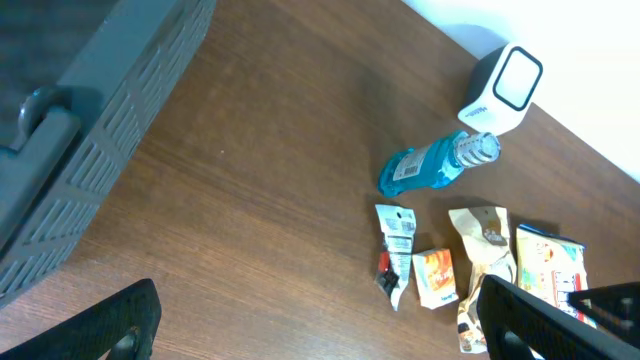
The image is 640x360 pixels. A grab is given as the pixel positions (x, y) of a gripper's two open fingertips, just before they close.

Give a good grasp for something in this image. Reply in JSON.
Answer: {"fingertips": [[362, 236], [415, 246]]}

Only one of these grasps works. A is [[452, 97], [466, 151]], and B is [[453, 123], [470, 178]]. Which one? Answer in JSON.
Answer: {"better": "B", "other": "finger_hits_object"}

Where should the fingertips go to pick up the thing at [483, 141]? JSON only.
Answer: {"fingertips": [[442, 137], [485, 171]]}

